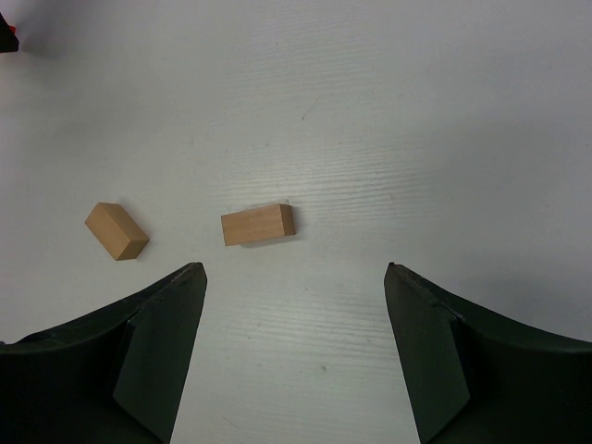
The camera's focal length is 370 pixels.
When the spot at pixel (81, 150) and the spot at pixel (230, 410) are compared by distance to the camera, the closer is the spot at pixel (230, 410).
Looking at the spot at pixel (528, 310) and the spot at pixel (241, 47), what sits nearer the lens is the spot at pixel (528, 310).
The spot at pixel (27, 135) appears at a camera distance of 15.0 inches.
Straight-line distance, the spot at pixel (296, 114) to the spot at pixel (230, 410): 9.8 inches.
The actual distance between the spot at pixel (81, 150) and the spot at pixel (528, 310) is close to 15.9 inches.
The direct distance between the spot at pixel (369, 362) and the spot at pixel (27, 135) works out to 16.0 inches.
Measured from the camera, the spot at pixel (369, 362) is 10.5 inches away.
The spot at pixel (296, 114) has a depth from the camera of 11.3 inches.
